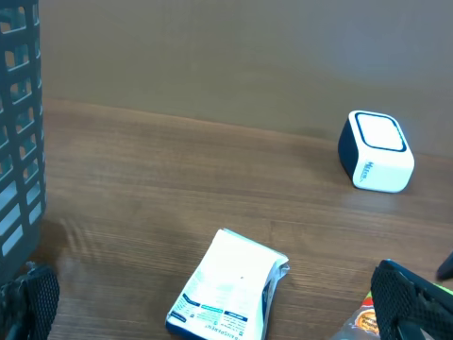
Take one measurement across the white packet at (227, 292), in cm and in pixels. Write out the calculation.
Physical size ≈ 7.2 cm
Edge pixels: (190, 276), (268, 311)
Size in the image = √((268 - 190)² + (311 - 276)²) = 85 px
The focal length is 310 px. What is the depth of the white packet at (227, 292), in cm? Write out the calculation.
Distance = focal length · physical size / size in the image = 310 · 7.2 / 85 = 26.3 cm
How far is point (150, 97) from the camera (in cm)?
61.1
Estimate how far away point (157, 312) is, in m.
0.27
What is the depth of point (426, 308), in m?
0.07
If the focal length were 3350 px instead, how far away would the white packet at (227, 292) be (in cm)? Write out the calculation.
Distance = focal length · physical size / size in the image = 3350 · 7.2 / 85 = 283.8 cm
